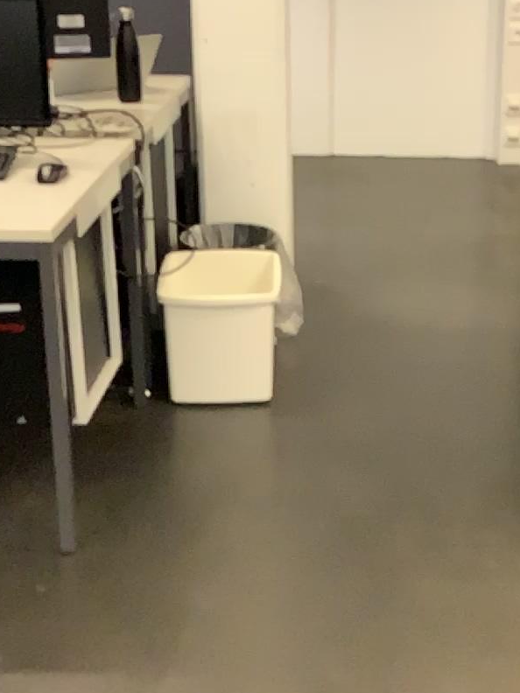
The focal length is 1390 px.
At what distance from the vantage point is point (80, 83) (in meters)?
4.16

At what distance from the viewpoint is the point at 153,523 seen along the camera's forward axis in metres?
3.16

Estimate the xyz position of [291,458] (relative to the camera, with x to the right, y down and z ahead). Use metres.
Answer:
(0.08, 0.28, 3.46)

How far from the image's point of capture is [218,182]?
14.1 feet

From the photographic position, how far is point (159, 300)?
11.9 feet

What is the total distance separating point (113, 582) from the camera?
9.62 feet

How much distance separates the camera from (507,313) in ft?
14.2

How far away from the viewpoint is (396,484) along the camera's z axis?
10.8ft

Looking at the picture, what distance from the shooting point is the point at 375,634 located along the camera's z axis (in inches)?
107

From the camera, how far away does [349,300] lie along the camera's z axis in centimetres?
452
